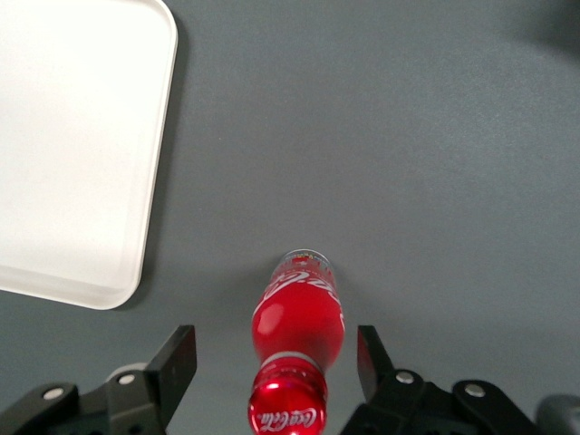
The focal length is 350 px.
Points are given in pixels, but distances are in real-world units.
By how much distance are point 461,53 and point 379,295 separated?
21.3cm

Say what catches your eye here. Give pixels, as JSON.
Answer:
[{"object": "bottle", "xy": [297, 350]}]

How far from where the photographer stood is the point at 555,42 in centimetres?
28.0

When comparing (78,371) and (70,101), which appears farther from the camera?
(78,371)

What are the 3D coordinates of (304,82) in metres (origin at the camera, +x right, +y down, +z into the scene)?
(0.008, -0.112, 0.290)

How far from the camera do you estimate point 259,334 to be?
0.568 ft

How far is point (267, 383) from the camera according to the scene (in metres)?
0.122

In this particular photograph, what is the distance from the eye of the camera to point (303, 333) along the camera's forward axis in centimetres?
16.1

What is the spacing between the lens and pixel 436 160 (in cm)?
29.1

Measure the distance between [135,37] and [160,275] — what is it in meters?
0.204

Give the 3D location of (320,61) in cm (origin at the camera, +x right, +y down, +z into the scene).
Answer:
(2.1, -13.0, 28.8)

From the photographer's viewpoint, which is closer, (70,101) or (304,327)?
(304,327)

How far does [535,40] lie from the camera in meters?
0.280

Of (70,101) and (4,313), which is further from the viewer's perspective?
(4,313)

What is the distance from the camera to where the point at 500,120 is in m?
0.286

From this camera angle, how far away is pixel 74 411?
0.322 feet

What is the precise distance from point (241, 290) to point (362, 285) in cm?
10.5

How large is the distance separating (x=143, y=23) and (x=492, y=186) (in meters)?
0.322
